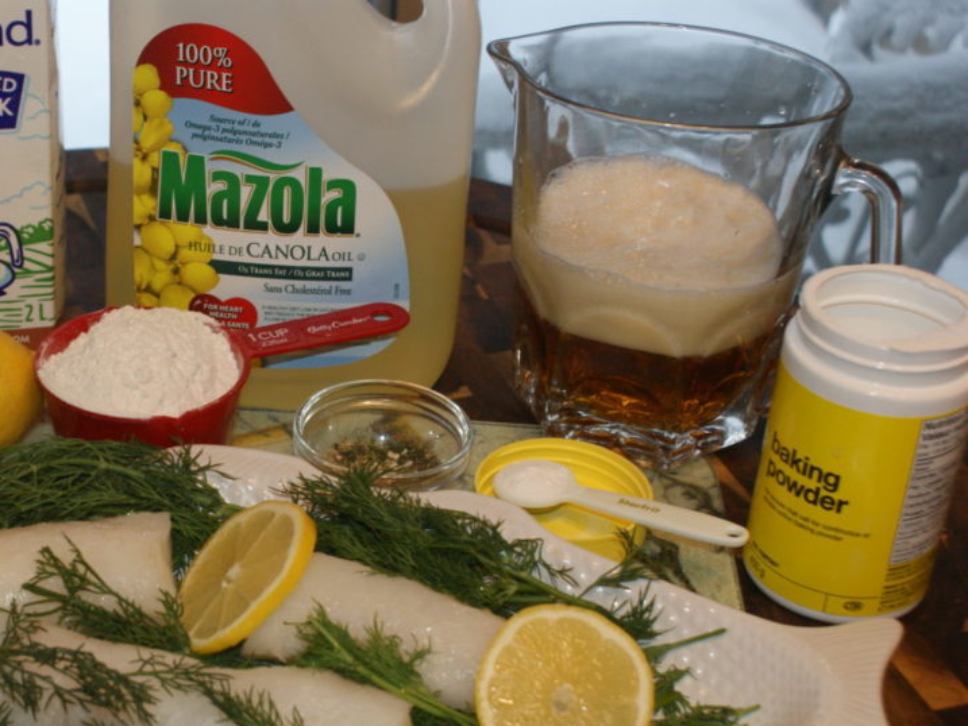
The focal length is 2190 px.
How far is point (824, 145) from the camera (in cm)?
85.2
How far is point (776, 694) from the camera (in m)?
0.751
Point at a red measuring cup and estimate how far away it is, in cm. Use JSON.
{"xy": [227, 402], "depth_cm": 87.9}
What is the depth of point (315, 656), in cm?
77.3
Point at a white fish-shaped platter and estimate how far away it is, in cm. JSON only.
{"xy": [728, 669], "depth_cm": 76.6}
